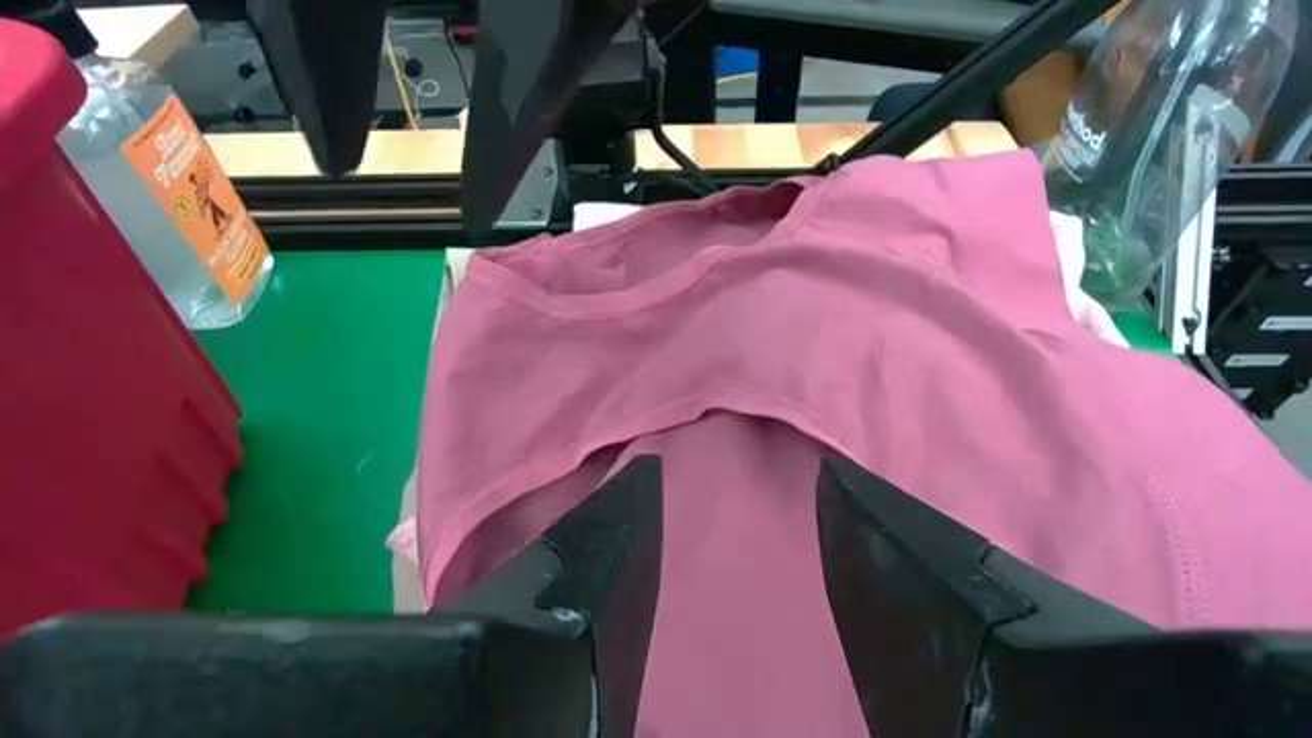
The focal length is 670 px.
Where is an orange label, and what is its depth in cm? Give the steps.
Position in the image: (177, 185)
Edges: (147, 124), (257, 272)
Size in pixels = √((257 − 147)² + (272 − 124)²) = 184 px
Actual size ≈ 11.0 cm
Depth = focal length × actual size ÷ size in pixels = 670 × 11.0 ÷ 184 = 40.1 cm
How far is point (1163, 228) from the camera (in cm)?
39.9
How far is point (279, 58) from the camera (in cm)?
14.4
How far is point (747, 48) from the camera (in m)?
0.658
